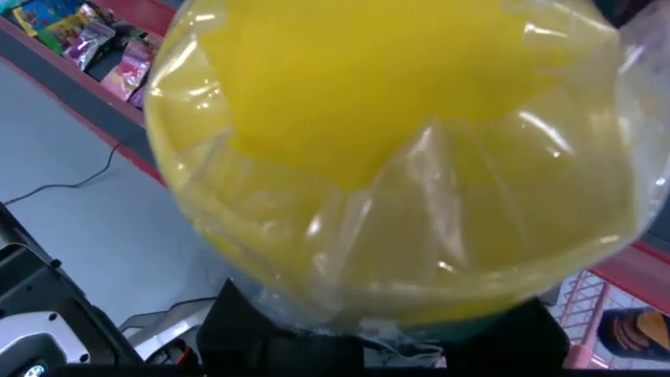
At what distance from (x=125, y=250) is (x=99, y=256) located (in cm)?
9.5

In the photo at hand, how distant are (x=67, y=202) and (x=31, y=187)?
7.52 inches

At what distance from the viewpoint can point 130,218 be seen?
1.28 meters

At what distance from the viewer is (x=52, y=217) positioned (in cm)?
131.9

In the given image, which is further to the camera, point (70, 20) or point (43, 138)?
point (43, 138)

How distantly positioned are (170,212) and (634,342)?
4.290 feet

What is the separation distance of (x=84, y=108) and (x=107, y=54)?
52.8 centimetres

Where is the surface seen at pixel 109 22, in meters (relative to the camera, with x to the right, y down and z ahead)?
(-0.652, -0.491, 0.995)

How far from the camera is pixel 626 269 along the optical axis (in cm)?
23.6

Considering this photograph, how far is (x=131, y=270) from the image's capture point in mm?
1203

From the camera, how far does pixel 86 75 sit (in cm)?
92.4

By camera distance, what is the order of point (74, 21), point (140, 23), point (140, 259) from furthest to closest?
point (140, 259), point (74, 21), point (140, 23)

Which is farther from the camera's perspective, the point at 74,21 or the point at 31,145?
the point at 31,145

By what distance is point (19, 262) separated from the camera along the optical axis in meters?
0.38

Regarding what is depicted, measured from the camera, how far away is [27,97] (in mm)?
1564

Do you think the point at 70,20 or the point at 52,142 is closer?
the point at 70,20

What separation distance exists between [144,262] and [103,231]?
0.740ft

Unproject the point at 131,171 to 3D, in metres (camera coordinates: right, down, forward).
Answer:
(-0.800, -0.076, 1.359)

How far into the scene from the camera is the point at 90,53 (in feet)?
3.06

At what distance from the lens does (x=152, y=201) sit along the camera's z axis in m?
1.30

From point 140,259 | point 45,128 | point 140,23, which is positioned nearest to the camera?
point 140,23

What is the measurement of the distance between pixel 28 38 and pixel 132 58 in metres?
0.38

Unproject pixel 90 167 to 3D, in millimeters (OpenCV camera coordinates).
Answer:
(-988, -96, 1394)
